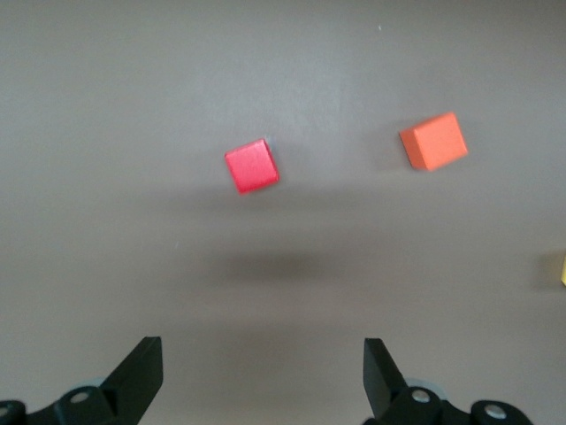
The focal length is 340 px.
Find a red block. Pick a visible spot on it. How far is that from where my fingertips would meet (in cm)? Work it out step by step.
Where the fingertips would meet: at (264, 346), depth ~ 16.4 cm
Red block: at (250, 161), depth ~ 38.6 cm
Ahead = object depth - fingertip depth = 38.6 - 16.4 = 22.2 cm
Right of the fingertips ~ -2.9 cm
Down from the fingertips ~ -12.4 cm
Distance = sqrt(ahead**2 + right**2 + down**2) = sqrt(22.2**2 + (-2.9)**2 + (-12.4)**2) = 25.6 cm
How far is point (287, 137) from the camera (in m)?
0.427
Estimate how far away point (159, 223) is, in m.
0.445
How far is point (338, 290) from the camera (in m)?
0.469
